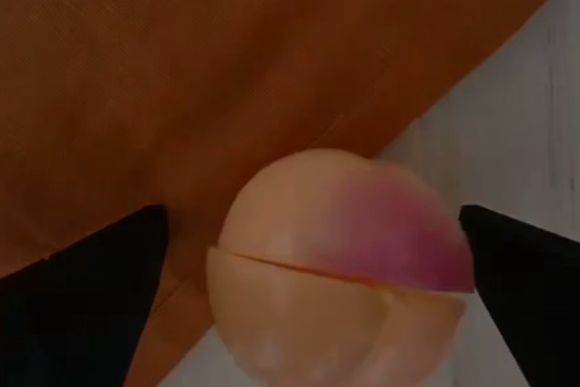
Query: Measure how far the peach-orange round fruit at pixel <339, 268> is from the gripper's fingertips.
Result: ~3.6 cm
